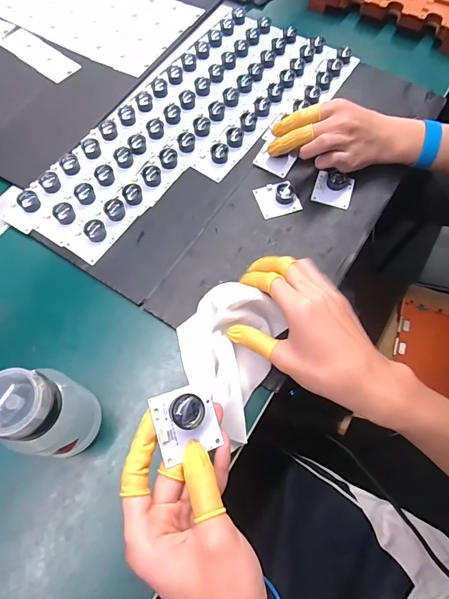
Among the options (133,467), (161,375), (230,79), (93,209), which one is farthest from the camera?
(230,79)

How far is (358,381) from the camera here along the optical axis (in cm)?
31.0

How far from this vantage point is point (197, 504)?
24.4 cm

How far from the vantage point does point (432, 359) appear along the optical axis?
0.919m

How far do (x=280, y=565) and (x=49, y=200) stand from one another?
0.515 metres

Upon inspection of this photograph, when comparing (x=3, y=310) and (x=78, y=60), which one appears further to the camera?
(x=78, y=60)

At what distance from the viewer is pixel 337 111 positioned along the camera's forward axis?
0.423 meters

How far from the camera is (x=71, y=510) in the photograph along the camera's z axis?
0.332 metres

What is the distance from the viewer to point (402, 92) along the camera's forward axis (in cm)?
53.6

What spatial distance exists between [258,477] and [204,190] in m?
0.384

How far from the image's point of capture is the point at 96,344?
38.9 centimetres

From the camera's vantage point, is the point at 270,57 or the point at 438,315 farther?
the point at 438,315

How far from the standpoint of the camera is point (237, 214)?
17.75 inches

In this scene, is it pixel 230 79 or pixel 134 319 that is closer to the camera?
pixel 134 319

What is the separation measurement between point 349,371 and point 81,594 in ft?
0.894

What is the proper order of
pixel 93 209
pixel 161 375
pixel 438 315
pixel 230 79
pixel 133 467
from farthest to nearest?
pixel 438 315 → pixel 230 79 → pixel 93 209 → pixel 161 375 → pixel 133 467

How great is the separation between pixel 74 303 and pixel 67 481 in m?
0.169

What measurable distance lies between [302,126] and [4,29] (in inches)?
19.51

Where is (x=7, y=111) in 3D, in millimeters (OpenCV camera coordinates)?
(-295, -256, 513)

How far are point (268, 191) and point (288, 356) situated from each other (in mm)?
218

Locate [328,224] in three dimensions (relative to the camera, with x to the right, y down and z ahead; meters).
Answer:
(0.121, -0.088, 0.449)

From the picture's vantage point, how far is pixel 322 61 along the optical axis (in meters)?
0.549

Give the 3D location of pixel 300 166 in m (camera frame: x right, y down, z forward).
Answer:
(0.093, -0.164, 0.472)
